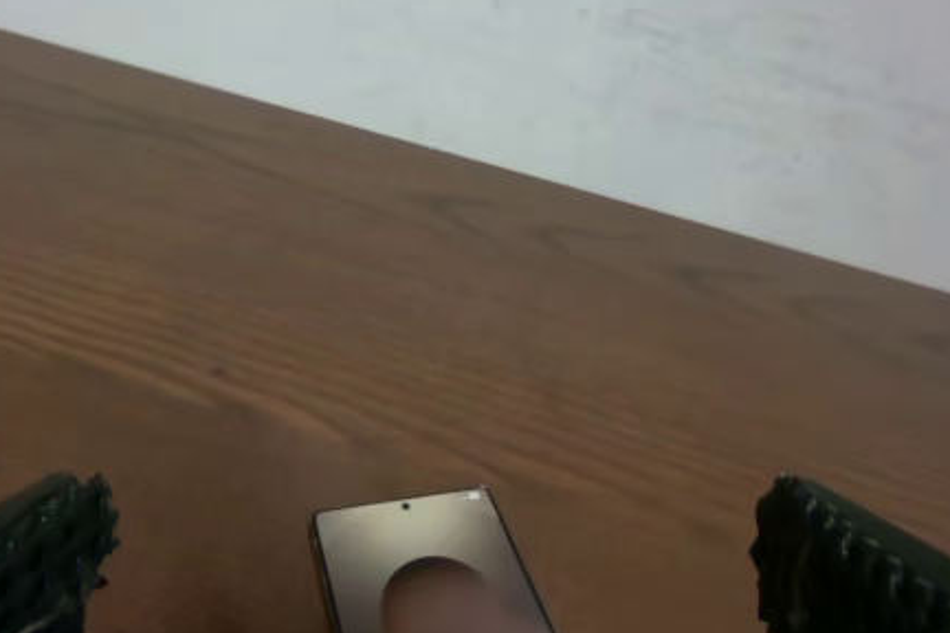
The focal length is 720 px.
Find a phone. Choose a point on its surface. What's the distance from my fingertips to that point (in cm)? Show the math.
Where the fingertips would meet: pixel (427, 516), depth ≈ 9.5 cm
Phone: pixel (425, 583), depth ≈ 26.2 cm
Ahead = object depth - fingertip depth = 26.2 - 9.5 = 16.7 cm
Right of the fingertips ≈ -0.2 cm
Down from the fingertips ≈ 8.4 cm
Distance = √(ahead² + right² + down²) = √(16.7² + (-0.2)² + 8.4²) = 18.7 cm
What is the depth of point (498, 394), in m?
0.374
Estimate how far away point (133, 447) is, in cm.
29.2
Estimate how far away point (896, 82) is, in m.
0.555
